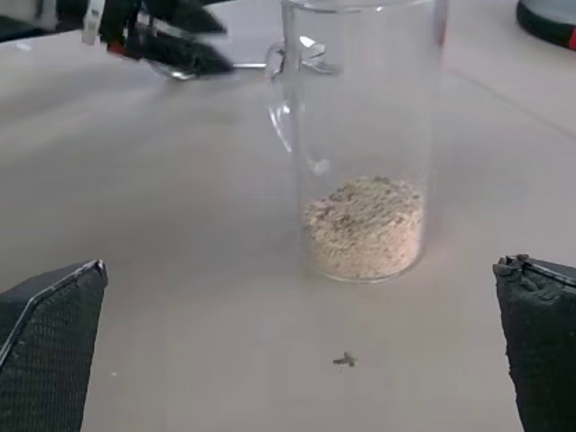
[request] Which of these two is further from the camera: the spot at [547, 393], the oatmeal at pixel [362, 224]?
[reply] Looks like the oatmeal at pixel [362, 224].
